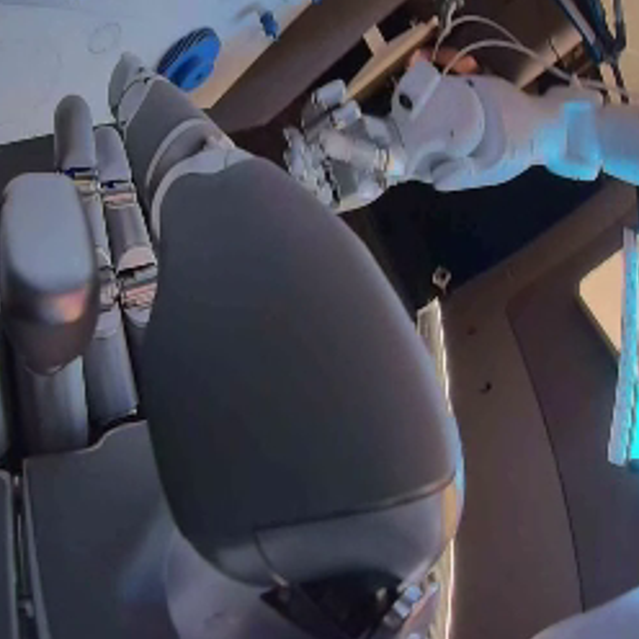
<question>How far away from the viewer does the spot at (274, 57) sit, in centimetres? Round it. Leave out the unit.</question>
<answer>40</answer>
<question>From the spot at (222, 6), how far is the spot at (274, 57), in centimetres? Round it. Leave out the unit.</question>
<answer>21</answer>
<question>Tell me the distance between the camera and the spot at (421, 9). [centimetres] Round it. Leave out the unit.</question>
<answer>139</answer>
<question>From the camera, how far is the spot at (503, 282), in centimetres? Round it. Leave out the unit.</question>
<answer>281</answer>
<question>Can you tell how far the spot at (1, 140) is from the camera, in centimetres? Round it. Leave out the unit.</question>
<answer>14</answer>
